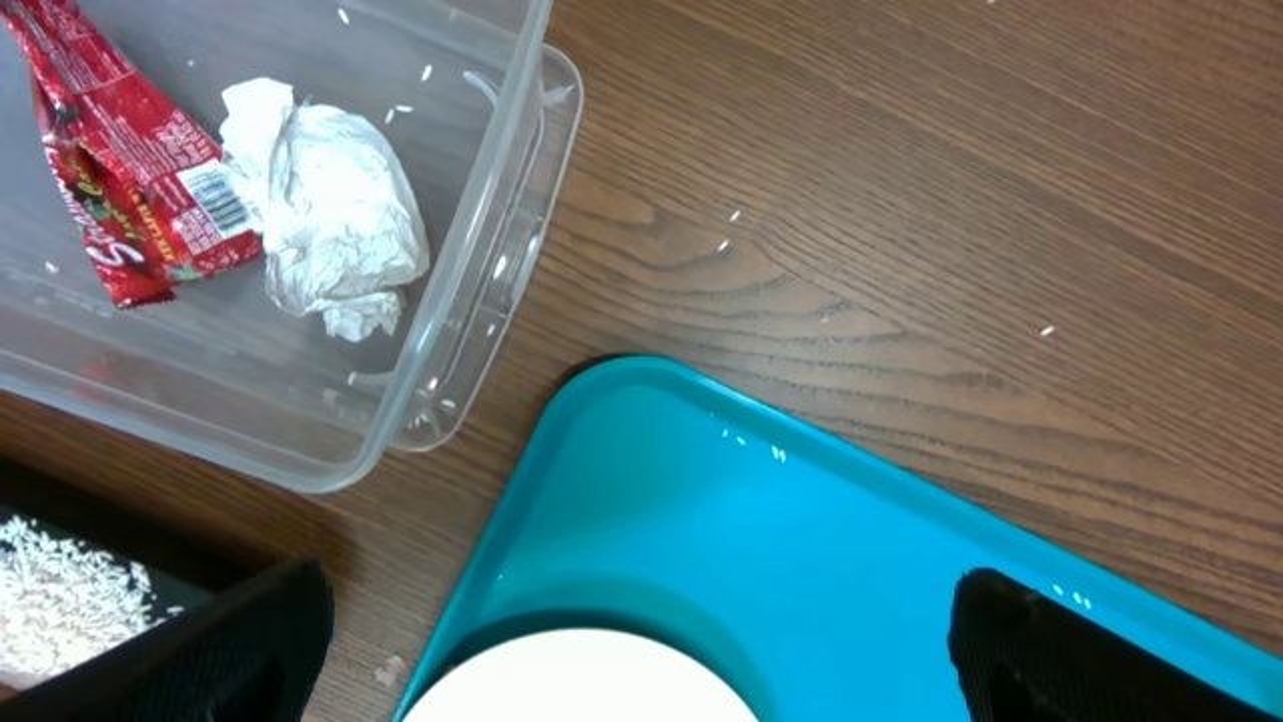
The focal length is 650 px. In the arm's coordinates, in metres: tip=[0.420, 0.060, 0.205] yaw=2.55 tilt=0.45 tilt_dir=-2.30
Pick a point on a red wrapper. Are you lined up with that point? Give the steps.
Red wrapper: pixel (135, 159)
Spot straight below the gripper: (613, 430)
Offset right in the picture ~ -0.180 m
Offset up in the picture ~ 0.106 m
Picture right, in the arm's axes = (cos(yaw), sin(yaw)) = (cos(2.55), sin(2.55)) = (-0.830, 0.558)
Picture up, in the arm's axes = (-sin(yaw), cos(yaw)) = (-0.558, -0.830)
Move = offset right * picture right + offset up * picture up = -0.180 * (-0.830, 0.558) + 0.106 * (-0.558, -0.830) = (0.090, -0.188) m
Target = tip + move = (0.420, 0.060) + (0.090, -0.188) = (0.510, -0.128) m
Length of the move = sqrt(0.090**2 + (-0.188)**2) = 0.208 m
Lined up (within 0.02 m)? 0.208 >= 0.02, so no
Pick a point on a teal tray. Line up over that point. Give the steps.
Teal tray: pixel (702, 528)
Spot straight below the gripper: (613, 430)
Offset right in the picture ~ 0.043 m
Offset up in the picture ~ -0.046 m
Picture right, in the arm's axes = (cos(yaw), sin(yaw)) = (cos(2.55), sin(2.55)) = (-0.830, 0.558)
Picture up, in the arm's axes = (-sin(yaw), cos(yaw)) = (-0.558, -0.830)
Move = offset right * picture right + offset up * picture up = 0.043 * (-0.830, 0.558) + (-0.046) * (-0.558, -0.830) = (-0.010, 0.062) m
Target = tip + move = (0.420, 0.060) + (-0.010, 0.062) = (0.410, 0.122) m
Length of the move = sqrt((-0.010)**2 + 0.062**2) = 0.063 m
Lined up to begin with (within 0.02 m)? 0.063 >= 0.02, so no
